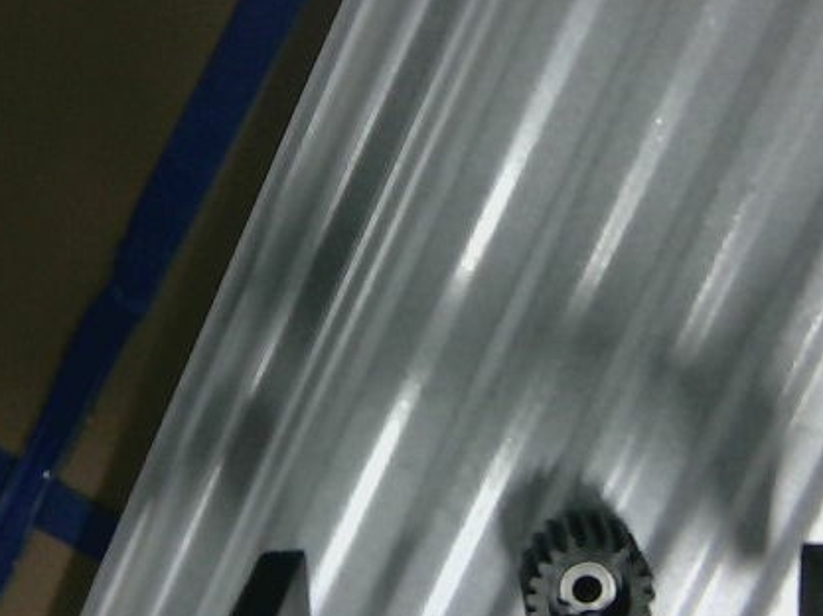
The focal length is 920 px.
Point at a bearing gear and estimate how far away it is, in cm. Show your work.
Position in the image: (585, 569)
Edges: (522, 584), (652, 584)
Span in the image = 652 - 522 = 130 px
Physical span ~ 2.1 cm
Distance from the camera = focal length * physical span / span in the image = 920 * 2.1 / 130 = 14.9 cm
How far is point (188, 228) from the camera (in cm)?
15.8
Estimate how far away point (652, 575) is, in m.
0.151
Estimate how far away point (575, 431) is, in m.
0.157
